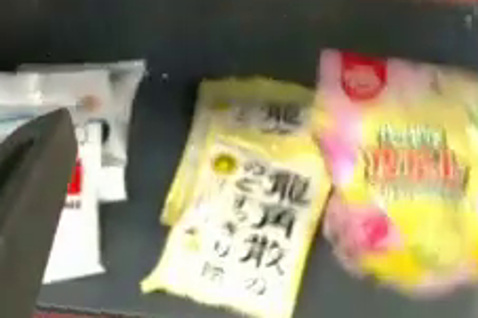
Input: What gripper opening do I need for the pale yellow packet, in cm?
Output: 11.6 cm.
